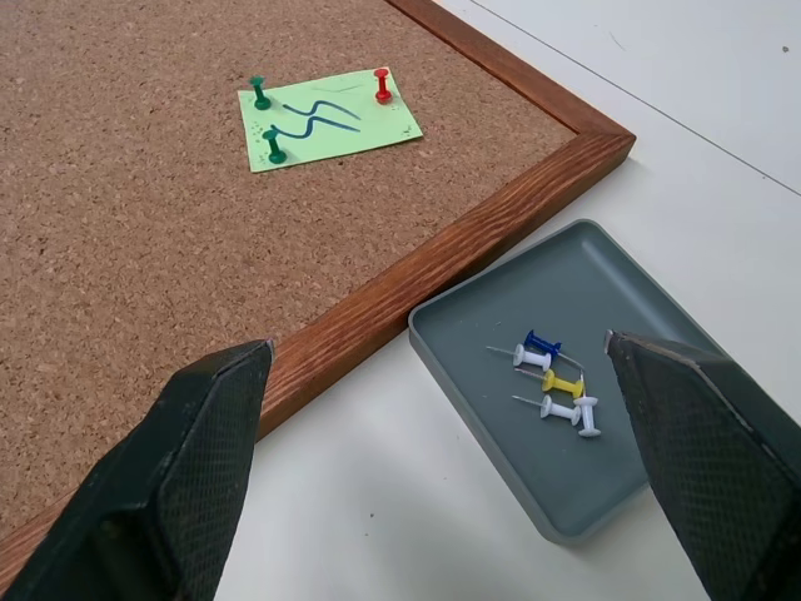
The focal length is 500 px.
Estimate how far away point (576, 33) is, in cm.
28.1
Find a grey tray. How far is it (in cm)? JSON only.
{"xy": [588, 274], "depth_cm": 19.6}
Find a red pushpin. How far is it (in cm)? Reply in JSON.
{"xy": [383, 93], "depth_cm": 22.6}
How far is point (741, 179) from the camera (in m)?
0.229
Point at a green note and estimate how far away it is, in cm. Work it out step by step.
Location: (328, 118)
Opposite edges: (244, 132), (403, 100)
Size in pixels = sqrt((403 - 244)**2 + (132 - 100)**2) = 162 px
Actual size ~ 7.4 cm
Depth = focal length * actual size / size in pixels = 500 * 7.4 / 162 = 22.8 cm
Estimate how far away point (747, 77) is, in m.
0.265
